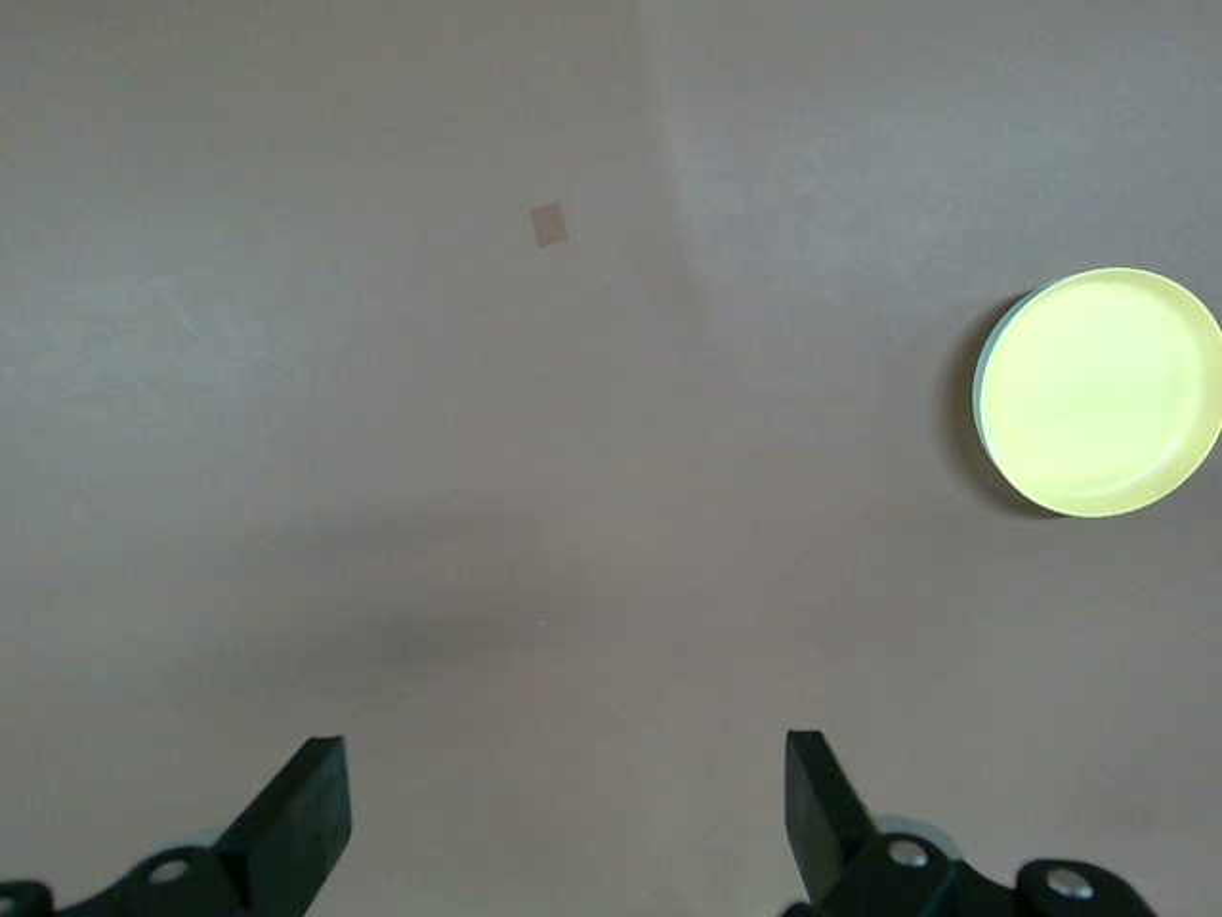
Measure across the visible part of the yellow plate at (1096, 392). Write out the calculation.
Actual span ≈ 19.2 cm
Edges: (1097, 270), (1097, 516)
Apparent span = 516 − 270 = 246 px
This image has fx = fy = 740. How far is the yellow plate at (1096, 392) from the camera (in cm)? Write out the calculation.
Distance from the camera = focal length × actual span ÷ apparent span = 740 × 19.2 ÷ 246 = 57.8 cm
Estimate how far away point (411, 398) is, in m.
0.587
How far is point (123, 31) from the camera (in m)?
0.547
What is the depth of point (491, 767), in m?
0.636
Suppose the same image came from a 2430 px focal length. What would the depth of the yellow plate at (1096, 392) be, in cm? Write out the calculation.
Distance from the camera = focal length × actual span ÷ apparent span = 2430 × 19.2 ÷ 246 = 189.7 cm
